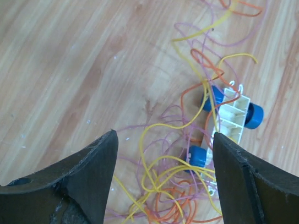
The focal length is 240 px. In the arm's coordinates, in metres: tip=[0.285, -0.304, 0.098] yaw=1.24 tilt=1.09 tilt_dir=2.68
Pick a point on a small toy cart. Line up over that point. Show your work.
Small toy cart: pixel (230, 115)
Where the gripper would land: (142, 142)
Error right in the picture ≈ 0.086 m
Error up in the picture ≈ 0.029 m
Picture right, in the arm's axes = (cos(yaw), sin(yaw)) = (cos(1.24), sin(1.24)) = (0.325, 0.946)
Picture up, in the arm's axes = (-sin(yaw), cos(yaw)) = (-0.946, 0.325)
Move = error right × picture right + error up × picture up = 0.086 × (0.325, 0.946) + 0.029 × (-0.946, 0.325) = (0.001, 0.091) m
Target = tip + move = (0.285, -0.304) + (0.001, 0.091) = (0.286, -0.213) m
Length of the move = √(0.001² + 0.091²) = 0.091 m
Lined up already (within 0.02 m)? 0.091 ≥ 0.02, so no
